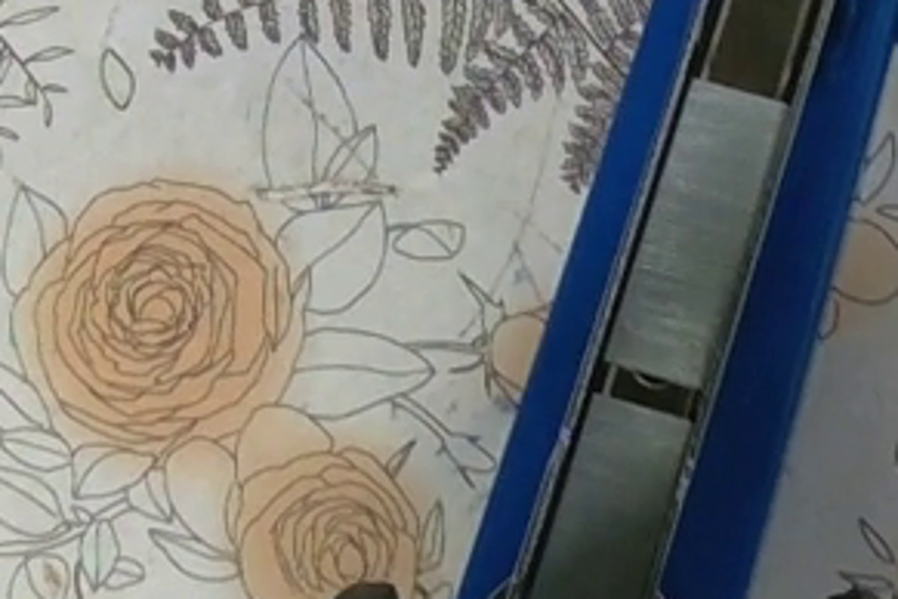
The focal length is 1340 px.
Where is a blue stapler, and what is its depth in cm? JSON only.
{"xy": [643, 464], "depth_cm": 15.2}
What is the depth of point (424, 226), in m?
0.187
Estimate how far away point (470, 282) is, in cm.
18.5
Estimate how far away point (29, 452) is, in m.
0.188
